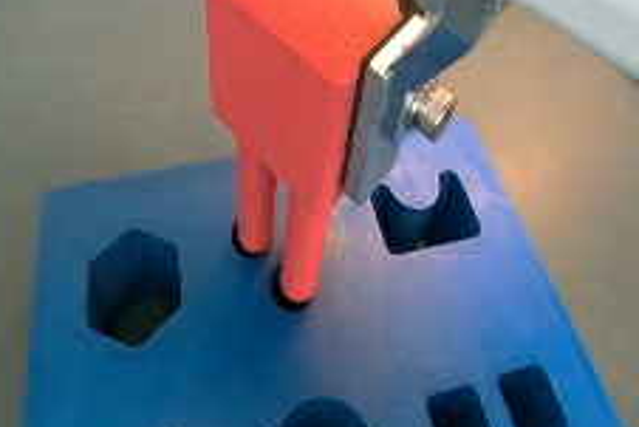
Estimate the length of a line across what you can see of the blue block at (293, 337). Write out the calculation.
Actual span ≈ 23.4 cm
Edges: (32, 337), (578, 337)
Apparent span = 578 − 32 = 546 px
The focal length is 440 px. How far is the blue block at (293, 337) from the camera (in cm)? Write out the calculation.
Depth = focal length × actual span / apparent span = 440 × 23.4 / 546 = 18.9 cm
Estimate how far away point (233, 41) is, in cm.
12.9
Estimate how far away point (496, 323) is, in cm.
19.5
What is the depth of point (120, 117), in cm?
30.4
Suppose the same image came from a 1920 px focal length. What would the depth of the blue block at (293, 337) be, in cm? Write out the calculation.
Depth = focal length × actual span / apparent span = 1920 × 23.4 / 546 = 82.3 cm
